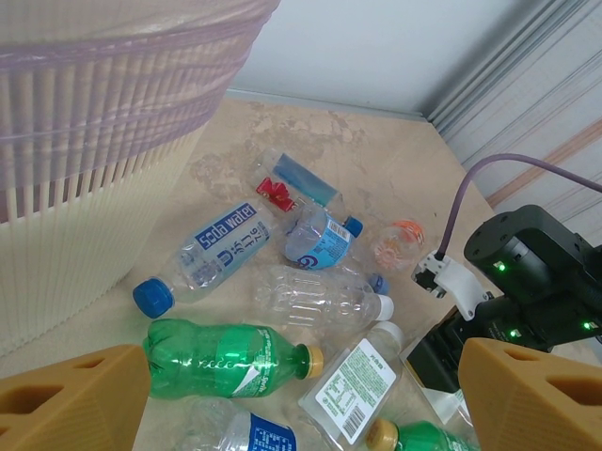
Compute the x-y correction (end-effector frame, no approach) needed to point the gripper at the bottle located at (241, 361).
Answer:
Left: 4.7 cm and down: 15.7 cm.
how far forward must the claw go to be level with the bottle located at (241, 361)
Answer:
14.6 cm.
